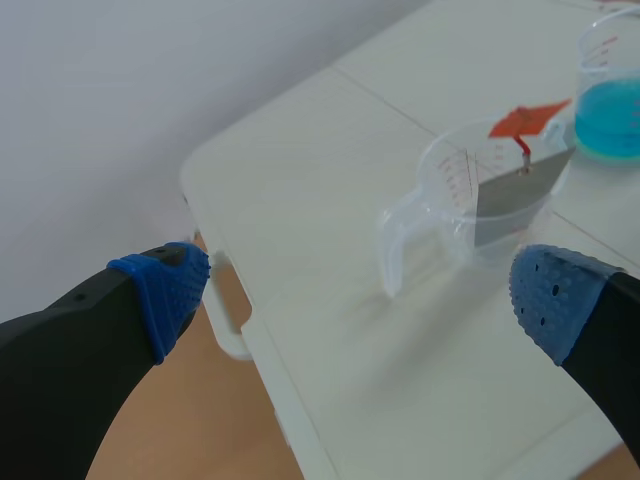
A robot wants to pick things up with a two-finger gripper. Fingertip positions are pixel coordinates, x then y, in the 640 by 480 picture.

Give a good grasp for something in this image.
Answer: [[437, 192], [452, 259]]

